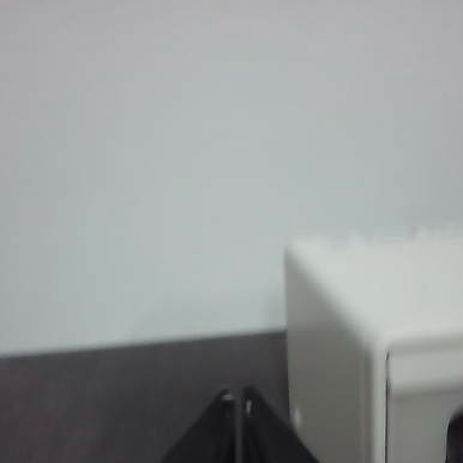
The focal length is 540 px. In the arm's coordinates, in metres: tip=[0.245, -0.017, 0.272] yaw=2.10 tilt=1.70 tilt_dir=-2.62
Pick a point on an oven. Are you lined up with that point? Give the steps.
Oven: pixel (350, 344)
Where the gripper would land if lowered straight down: below the picture
Offset right in the picture ≈ 0.056 m
Offset up in the picture ≈ 0.156 m
Picture right, in the arm's axes = (cos(yaw), sin(yaw)) = (cos(2.10), sin(2.10)) = (-0.505, 0.863)
Picture up, in the arm's axes = (-sin(yaw), cos(yaw)) = (-0.863, -0.505)
Move = offset right × picture right + offset up × picture up = 0.056 × (-0.505, 0.863) + 0.156 × (-0.863, -0.505) = (-0.163, -0.030) m
Target = tip + move = (0.245, -0.017) + (-0.163, -0.030) = (0.082, -0.047) m
Distance to move = √((-0.163)² + (-0.030)²) = 0.166 m
Lined up (within 0.02 m)? 0.166 ≥ 0.02, so no
